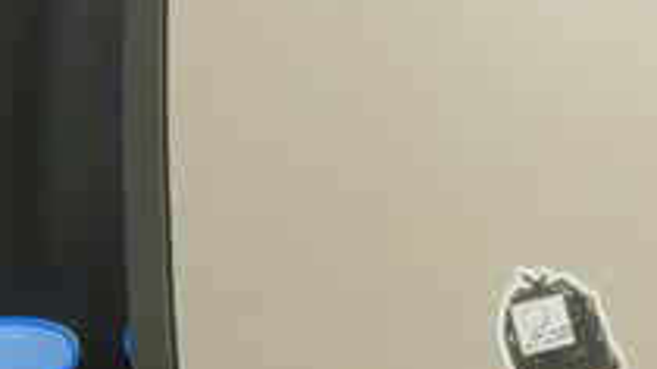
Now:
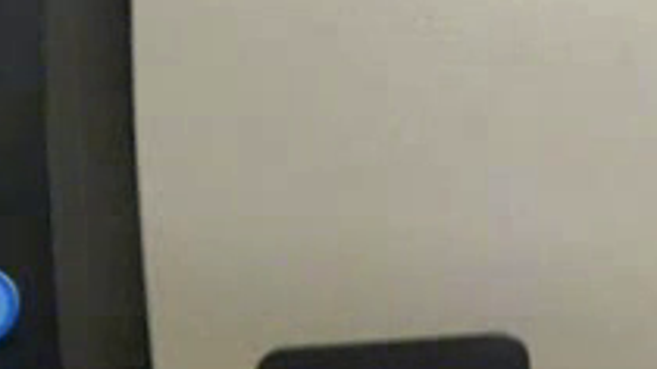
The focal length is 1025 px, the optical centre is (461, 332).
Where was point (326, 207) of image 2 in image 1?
[248, 358]
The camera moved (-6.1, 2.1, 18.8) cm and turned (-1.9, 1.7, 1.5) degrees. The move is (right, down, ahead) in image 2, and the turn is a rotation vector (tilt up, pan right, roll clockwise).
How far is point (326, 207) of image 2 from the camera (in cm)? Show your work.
Same point in image 1: (248, 358)
Lens distortion: too large to triangulate
Depth by eye: about 14.0 cm
